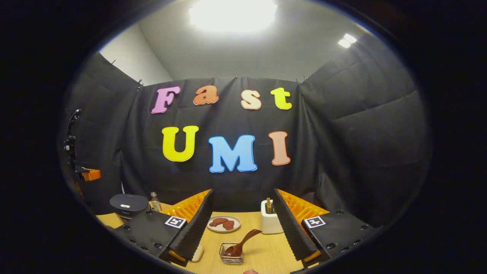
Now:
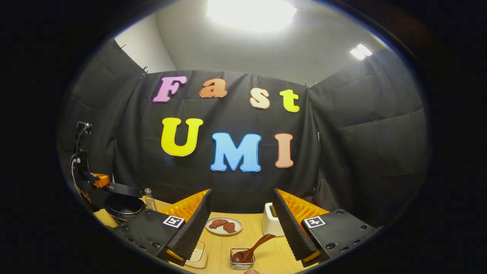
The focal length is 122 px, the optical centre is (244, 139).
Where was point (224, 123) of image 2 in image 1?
[218, 127]
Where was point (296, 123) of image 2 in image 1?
[290, 120]
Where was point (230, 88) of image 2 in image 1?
[222, 93]
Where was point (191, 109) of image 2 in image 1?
[186, 117]
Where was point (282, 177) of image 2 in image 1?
[280, 175]
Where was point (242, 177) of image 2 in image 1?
[241, 177]
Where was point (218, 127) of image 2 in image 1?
[214, 132]
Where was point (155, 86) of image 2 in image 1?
[152, 99]
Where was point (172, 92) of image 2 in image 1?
[168, 102]
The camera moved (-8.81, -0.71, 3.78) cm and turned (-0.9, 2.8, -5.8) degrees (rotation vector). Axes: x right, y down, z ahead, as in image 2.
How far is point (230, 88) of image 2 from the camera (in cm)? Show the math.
Match in image 1: (222, 93)
Lens distortion: too large to triangulate
Depth by eye ≈ 100.9 cm
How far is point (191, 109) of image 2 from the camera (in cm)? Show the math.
Match in image 1: (186, 117)
Lens distortion: too large to triangulate
Depth by eye ≈ 88.5 cm
